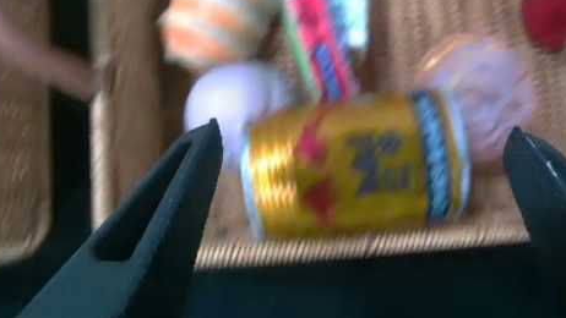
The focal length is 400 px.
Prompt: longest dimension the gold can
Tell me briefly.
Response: It's about 100 mm long.

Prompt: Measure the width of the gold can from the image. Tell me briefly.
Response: It's about 60 mm across.

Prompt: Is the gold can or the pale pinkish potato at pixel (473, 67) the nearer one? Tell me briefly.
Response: I'd say the gold can.

